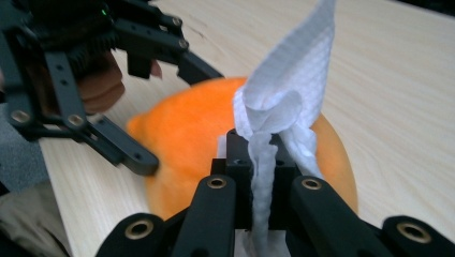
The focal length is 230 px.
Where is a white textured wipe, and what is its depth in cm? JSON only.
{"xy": [278, 97], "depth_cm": 9.5}
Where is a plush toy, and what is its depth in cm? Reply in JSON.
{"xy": [179, 130], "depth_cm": 11.5}
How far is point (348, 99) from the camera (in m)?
0.275
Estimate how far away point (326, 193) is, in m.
0.065
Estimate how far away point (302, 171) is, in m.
0.087
